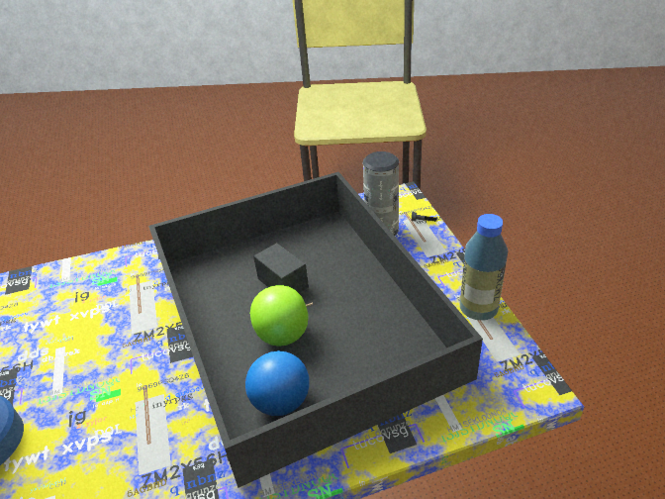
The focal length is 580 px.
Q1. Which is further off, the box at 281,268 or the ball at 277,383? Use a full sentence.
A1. Depth comparison of the box at 281,268 and the ball at 277,383: the farther is the box.

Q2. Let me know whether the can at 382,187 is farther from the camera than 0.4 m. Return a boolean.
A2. true

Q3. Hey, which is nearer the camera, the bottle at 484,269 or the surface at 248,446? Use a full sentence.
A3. Measured from the camera, the closer of the bottle at 484,269 and the surface at 248,446 is the surface at 248,446.

